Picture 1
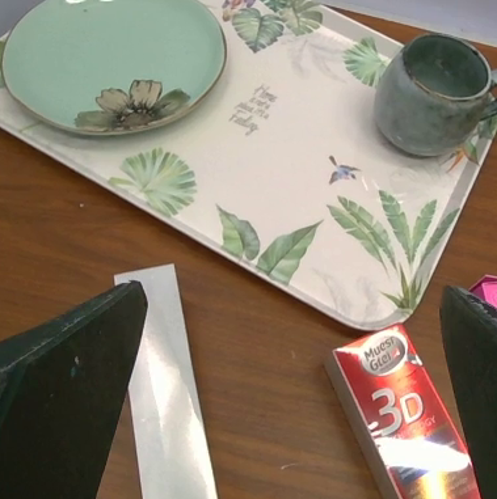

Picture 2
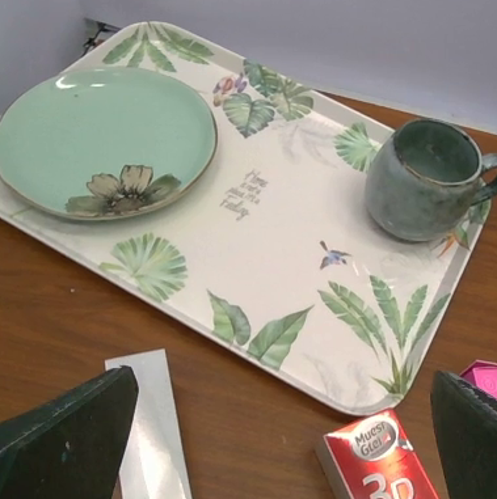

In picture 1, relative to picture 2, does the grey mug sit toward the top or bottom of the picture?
top
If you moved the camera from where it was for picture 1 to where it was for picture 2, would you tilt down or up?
up
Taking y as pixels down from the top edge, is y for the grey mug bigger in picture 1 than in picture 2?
no
